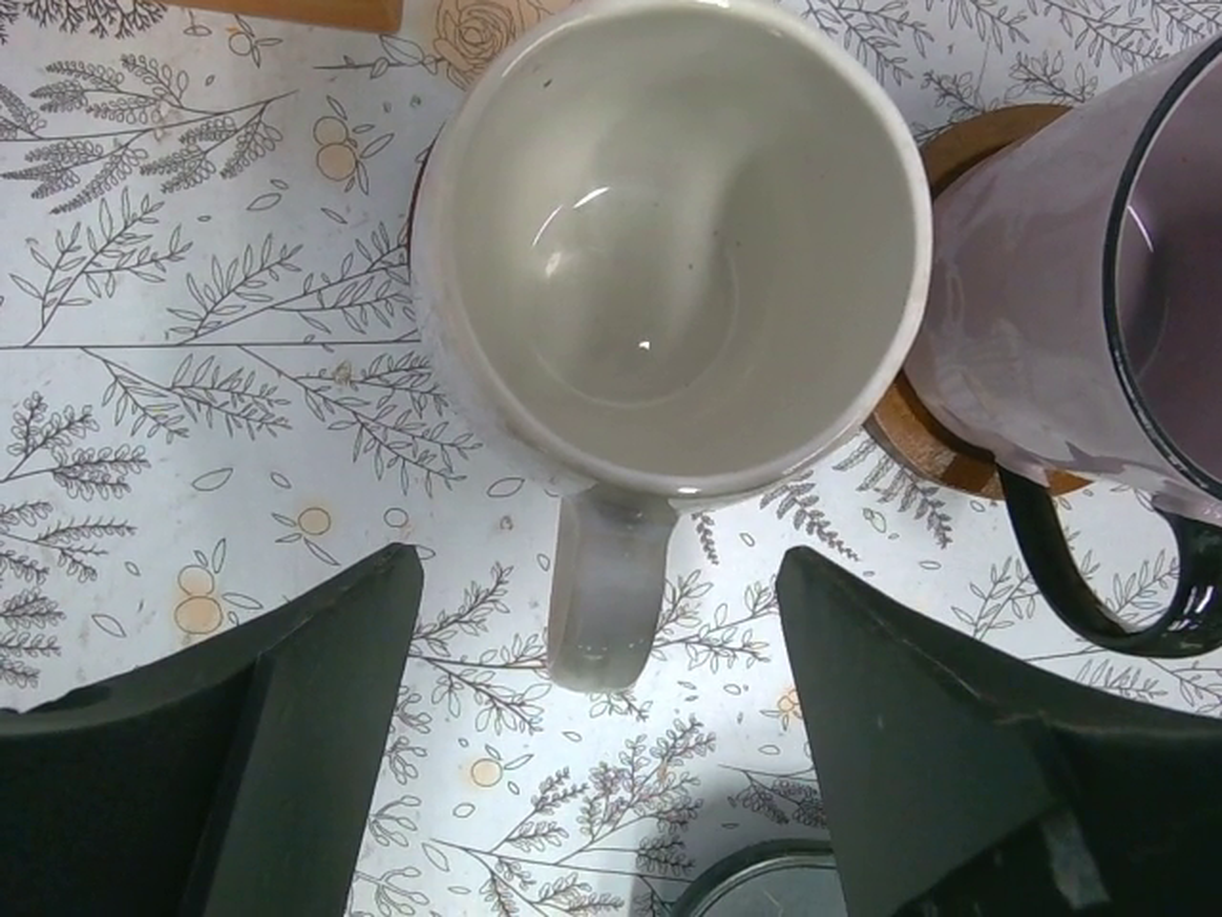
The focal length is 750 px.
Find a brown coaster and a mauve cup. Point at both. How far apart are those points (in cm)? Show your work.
Brown coaster: pixel (902, 425), depth ~ 20.7 cm
Mauve cup: pixel (1066, 354), depth ~ 13.2 cm
Gap across the image ~ 0.8 cm
Depth gap = 20.7 - 13.2 = 7.5 cm
Distance = sqrt(gap across the image**2 + depth gap**2) = sqrt(0.8**2 + 7.5**2) = 7.5 cm
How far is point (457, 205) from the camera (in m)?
0.110
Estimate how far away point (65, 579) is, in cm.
20.1
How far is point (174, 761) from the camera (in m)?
0.067
